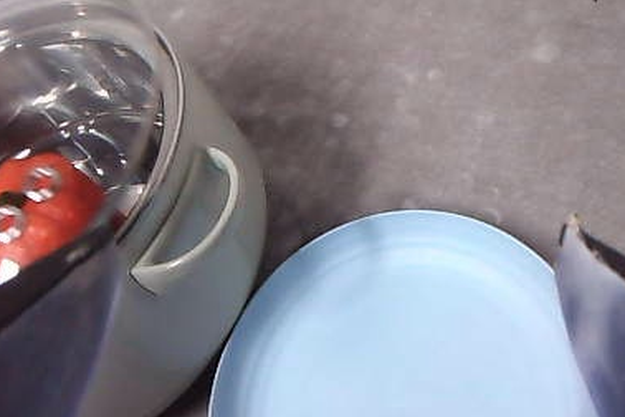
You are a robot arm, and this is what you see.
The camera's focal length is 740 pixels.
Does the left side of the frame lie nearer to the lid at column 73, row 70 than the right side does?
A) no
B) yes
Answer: B) yes
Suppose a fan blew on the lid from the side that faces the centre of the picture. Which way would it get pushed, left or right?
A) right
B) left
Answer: B) left
